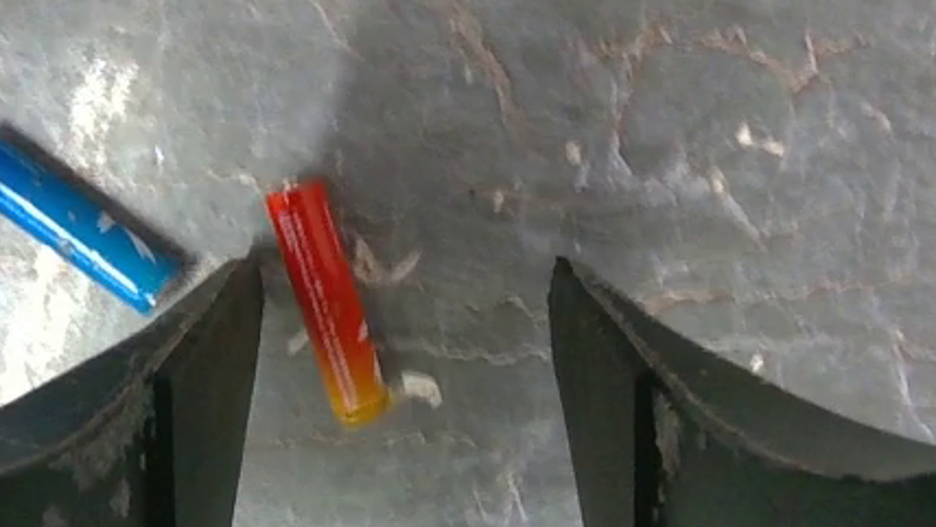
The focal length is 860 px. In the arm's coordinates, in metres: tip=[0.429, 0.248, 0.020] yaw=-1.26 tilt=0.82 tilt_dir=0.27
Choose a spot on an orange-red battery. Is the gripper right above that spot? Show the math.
Orange-red battery: at (326, 296)
Going straight down, the gripper lands at: (399, 275)
Error right in the image ≈ -0.012 m
Error up in the image ≈ -0.002 m
Image right, in the arm's axes = (cos(yaw), sin(yaw)) = (cos(-1.26), sin(-1.26)) = (0.306, -0.952)
Image up, in the arm's axes = (-sin(yaw), cos(yaw)) = (0.952, 0.306)
Move = error right × image right + error up × image up = -0.012 × (0.306, -0.952) + (-0.002) × (0.952, 0.306) = (-0.006, 0.011) m
Target = tip + move = (0.429, 0.248) + (-0.006, 0.011) = (0.423, 0.259) m
Length of the move = √((-0.006)² + 0.011²) = 0.013 m
Lined up (within 0.02 m)? 0.013 < 0.02, so yes
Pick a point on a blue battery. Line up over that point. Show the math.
Blue battery: at (40, 202)
Going straight down, the gripper lands at: (399, 275)
Error right in the image ≈ -0.059 m
Error up in the image ≈ 0.015 m
Image right, in the arm's axes = (cos(yaw), sin(yaw)) = (cos(-1.26), sin(-1.26)) = (0.306, -0.952)
Image up, in the arm's axes = (-sin(yaw), cos(yaw)) = (0.952, 0.306)
Move = error right × image right + error up × image up = -0.059 × (0.306, -0.952) + 0.015 × (0.952, 0.306) = (-0.004, 0.061) m
Target = tip + move = (0.429, 0.248) + (-0.004, 0.061) = (0.425, 0.309) m
Length of the move = √((-0.004)² + 0.061²) = 0.061 m
Lined up to begin with (within 0.02 m)? 0.061 ≥ 0.02, so no
